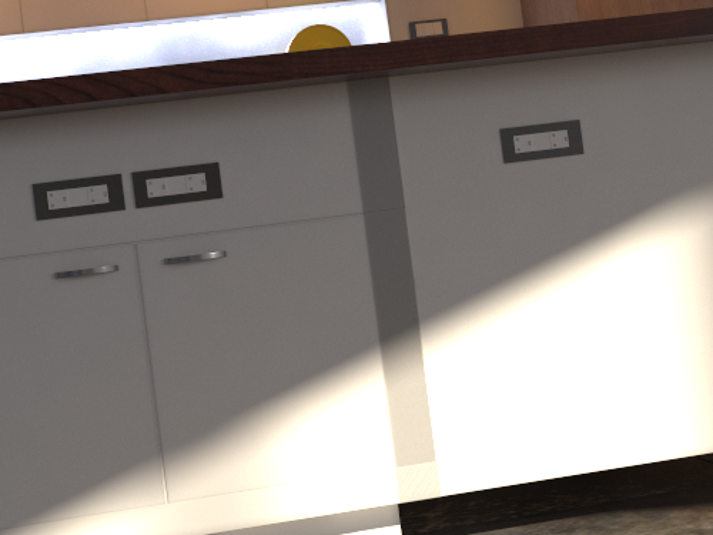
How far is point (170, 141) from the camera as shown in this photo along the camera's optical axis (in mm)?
2317

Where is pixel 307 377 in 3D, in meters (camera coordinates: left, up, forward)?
(0.09, -0.21, 2.38)

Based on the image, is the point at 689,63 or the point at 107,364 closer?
the point at 107,364

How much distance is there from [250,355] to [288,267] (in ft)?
0.59

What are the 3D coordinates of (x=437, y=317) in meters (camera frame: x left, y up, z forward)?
(-0.15, -0.09, 2.43)

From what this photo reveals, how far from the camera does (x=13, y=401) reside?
2.26 metres

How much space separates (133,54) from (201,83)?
306 cm

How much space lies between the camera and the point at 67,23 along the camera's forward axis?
15.9ft

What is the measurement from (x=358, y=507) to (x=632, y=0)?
2954 mm

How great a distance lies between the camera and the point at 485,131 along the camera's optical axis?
2449 mm

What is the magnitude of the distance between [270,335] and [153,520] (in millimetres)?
399

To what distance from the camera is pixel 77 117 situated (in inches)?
89.7

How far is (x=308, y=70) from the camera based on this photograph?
2250 mm

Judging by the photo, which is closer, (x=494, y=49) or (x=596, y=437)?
(x=494, y=49)

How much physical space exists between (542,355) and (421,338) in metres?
0.24

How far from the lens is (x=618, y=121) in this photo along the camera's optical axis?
8.22 feet

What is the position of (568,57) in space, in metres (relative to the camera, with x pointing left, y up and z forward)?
(-0.41, 0.41, 2.48)

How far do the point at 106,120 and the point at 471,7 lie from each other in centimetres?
317

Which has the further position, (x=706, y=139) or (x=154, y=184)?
(x=706, y=139)

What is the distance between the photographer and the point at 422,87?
2419mm

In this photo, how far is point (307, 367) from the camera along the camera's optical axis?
2.38 metres
